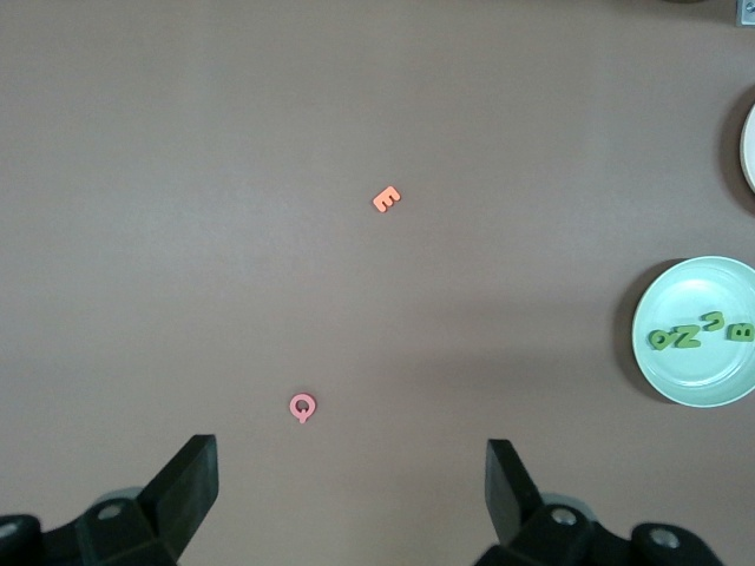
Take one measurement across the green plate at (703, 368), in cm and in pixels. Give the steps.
Actual size: about 19.4 cm
Opposite edges: (693, 258), (693, 406)
Apparent size = 406 - 258 = 148 px
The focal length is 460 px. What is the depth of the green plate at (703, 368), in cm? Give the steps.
Depth = focal length * actual size / apparent size = 460 * 19.4 / 148 = 60.3 cm
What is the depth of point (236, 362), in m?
0.60
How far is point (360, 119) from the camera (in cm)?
58.5
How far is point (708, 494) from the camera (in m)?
0.63
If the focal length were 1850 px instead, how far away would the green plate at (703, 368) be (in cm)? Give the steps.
Depth = focal length * actual size / apparent size = 1850 * 19.4 / 148 = 242.5 cm
